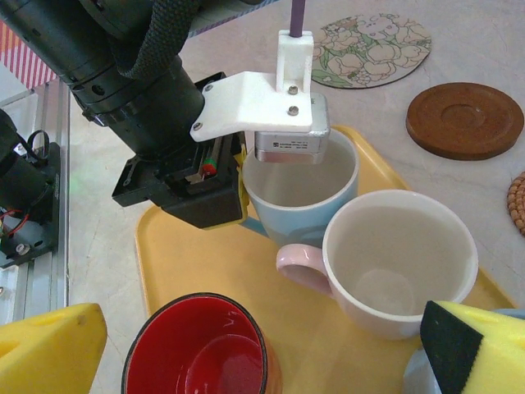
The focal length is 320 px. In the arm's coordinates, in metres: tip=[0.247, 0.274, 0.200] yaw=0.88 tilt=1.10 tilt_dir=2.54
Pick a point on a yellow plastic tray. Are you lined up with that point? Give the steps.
Yellow plastic tray: pixel (176, 247)
Where the gripper would land if lowered vertically: (307, 390)
Offset right in the picture ≈ -0.124 m
Offset up in the picture ≈ 0.132 m
Picture right, in the arm's axes = (cos(yaw), sin(yaw)) = (cos(0.88), sin(0.88)) = (0.637, 0.771)
Picture up, in the arm's axes = (-sin(yaw), cos(yaw)) = (-0.771, 0.637)
Move = offset right * picture right + offset up * picture up = -0.124 * (0.637, 0.771) + 0.132 * (-0.771, 0.637) = (-0.181, -0.012) m
Goal = tip + move = (0.247, 0.274) + (-0.181, -0.012) = (0.066, 0.262) m
Distance to move = sqrt((-0.181)^2 + (-0.012)^2) = 0.181 m
Lined up (within 0.02 m)? 0.181 >= 0.02, so no
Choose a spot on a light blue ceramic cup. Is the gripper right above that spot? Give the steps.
Light blue ceramic cup: pixel (299, 198)
Where the gripper would land if lowered vertically: (307, 390)
Offset right in the picture ≈ 0.010 m (measured parallel to the ground, though from here the point appears left of the landing spot)
Offset up in the picture ≈ 0.129 m
Picture right, in the arm's axes = (cos(yaw), sin(yaw)) = (cos(0.88), sin(0.88)) = (0.637, 0.771)
Picture up, in the arm's axes = (-sin(yaw), cos(yaw)) = (-0.771, 0.637)
Move = offset right * picture right + offset up * picture up = 0.010 * (0.637, 0.771) + 0.129 * (-0.771, 0.637) = (-0.093, 0.090) m
Goal = tip + move = (0.247, 0.274) + (-0.093, 0.090) = (0.154, 0.364) m
Distance to move = sqrt((-0.093)^2 + 0.090^2) = 0.129 m
Lined up (within 0.02 m)? 0.129 >= 0.02, so no
